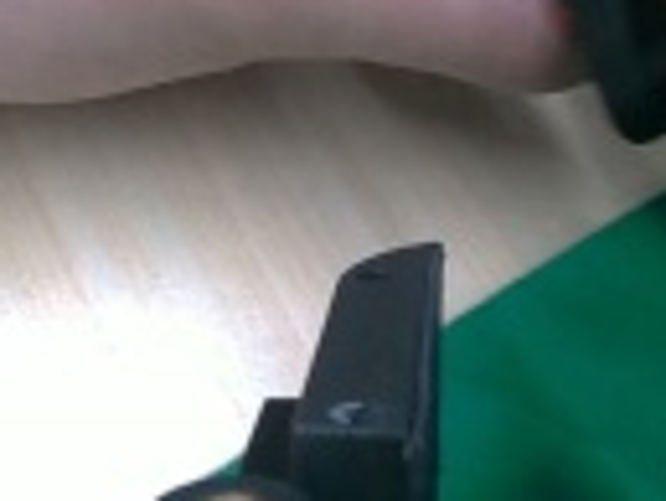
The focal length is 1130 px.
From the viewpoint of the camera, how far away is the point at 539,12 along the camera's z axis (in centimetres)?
12.6

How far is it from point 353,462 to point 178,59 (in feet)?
0.279

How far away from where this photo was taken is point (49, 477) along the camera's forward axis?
0.518 ft

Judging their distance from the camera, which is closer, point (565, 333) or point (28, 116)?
point (565, 333)

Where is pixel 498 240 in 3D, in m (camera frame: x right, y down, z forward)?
(0.025, -0.002, 0.166)

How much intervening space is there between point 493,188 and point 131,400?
0.061 metres

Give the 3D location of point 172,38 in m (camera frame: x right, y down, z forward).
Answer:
(-0.019, -0.026, 0.142)

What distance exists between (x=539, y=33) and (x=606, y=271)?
0.144ft

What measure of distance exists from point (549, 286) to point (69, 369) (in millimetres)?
70

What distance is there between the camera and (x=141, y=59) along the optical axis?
14.6cm

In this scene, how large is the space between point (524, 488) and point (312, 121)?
70mm

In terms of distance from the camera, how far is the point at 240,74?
0.621 ft

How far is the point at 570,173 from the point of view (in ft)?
0.558

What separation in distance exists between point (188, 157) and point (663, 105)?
0.091m

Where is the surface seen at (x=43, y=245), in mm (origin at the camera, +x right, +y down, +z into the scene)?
(-43, -1, 178)

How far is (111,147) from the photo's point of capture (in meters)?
0.185

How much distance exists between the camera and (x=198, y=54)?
14.5 centimetres

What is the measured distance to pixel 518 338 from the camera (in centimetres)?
15.4

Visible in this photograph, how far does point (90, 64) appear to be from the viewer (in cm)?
14.9
